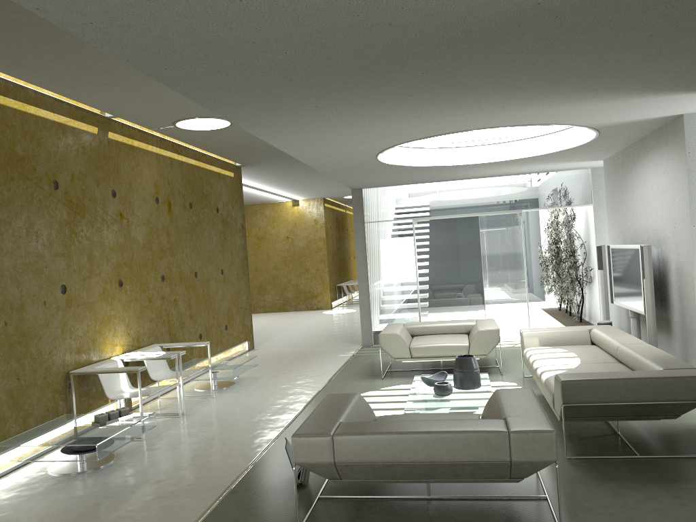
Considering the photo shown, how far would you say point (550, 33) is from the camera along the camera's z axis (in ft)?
10.6

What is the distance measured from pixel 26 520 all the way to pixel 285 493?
1.70 metres

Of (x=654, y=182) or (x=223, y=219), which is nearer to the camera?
(x=654, y=182)

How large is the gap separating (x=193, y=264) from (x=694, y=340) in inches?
248

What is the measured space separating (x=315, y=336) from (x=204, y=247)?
3792 millimetres

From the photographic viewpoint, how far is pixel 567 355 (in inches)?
236

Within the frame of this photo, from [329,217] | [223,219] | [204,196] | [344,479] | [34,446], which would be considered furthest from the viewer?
[329,217]

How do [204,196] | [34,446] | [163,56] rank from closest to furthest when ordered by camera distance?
[163,56] → [34,446] → [204,196]

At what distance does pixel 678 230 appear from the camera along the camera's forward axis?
19.9 ft

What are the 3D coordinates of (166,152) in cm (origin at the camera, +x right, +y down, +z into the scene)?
(-243, -145, 806)

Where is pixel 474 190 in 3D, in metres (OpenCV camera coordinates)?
(2.09, -1.17, 9.98)

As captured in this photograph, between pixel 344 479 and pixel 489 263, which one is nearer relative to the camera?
pixel 344 479

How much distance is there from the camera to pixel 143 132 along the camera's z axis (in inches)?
295

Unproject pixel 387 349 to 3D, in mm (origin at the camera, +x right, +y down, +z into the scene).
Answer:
(487, 1106, 7516)

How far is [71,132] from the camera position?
605cm

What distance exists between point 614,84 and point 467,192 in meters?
5.56

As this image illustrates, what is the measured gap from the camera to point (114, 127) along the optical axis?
684 cm

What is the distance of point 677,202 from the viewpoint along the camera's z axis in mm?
6033

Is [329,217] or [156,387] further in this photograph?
[329,217]

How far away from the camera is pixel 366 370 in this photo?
8167mm

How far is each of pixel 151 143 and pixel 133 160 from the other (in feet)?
1.77

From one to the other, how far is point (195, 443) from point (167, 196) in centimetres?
375

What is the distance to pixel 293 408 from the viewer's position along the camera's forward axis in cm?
638
